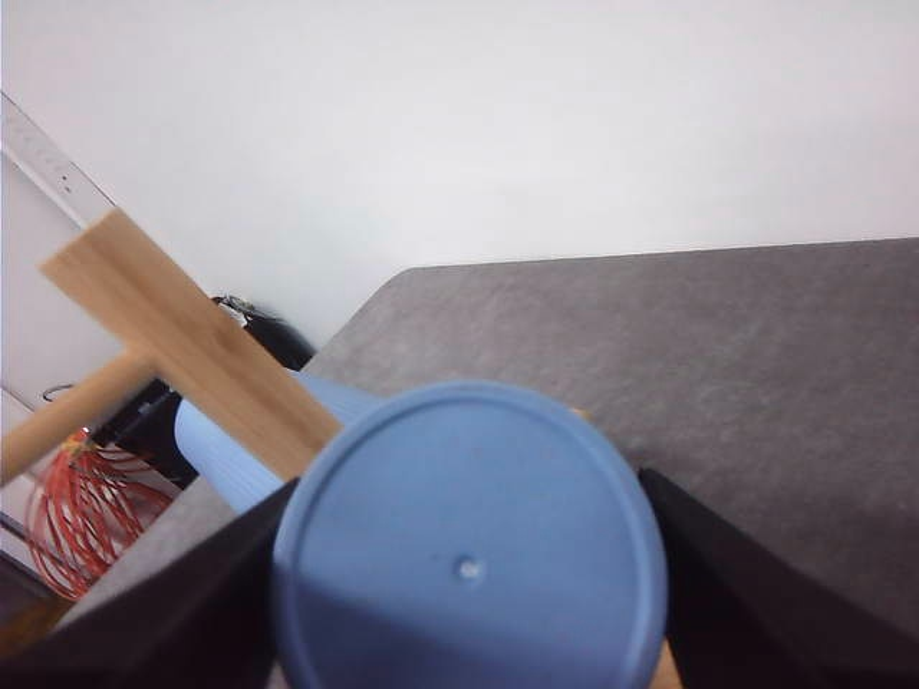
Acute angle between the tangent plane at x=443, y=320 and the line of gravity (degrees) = 90
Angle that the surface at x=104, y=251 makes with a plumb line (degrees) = 3
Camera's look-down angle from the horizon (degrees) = 27
